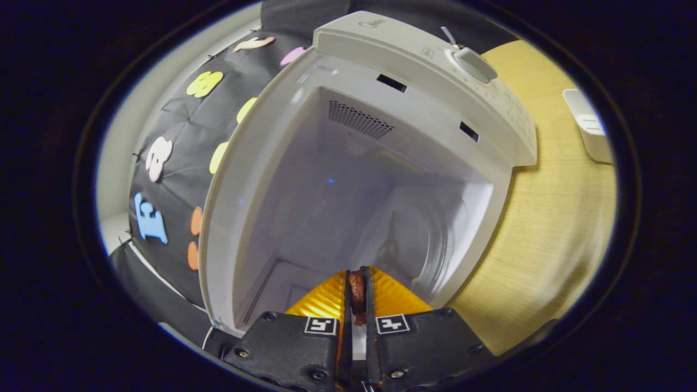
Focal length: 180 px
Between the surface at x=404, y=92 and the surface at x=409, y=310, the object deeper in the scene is the surface at x=404, y=92.
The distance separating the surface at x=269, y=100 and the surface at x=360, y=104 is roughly 0.058 m.
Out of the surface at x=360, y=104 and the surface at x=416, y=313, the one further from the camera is the surface at x=360, y=104.
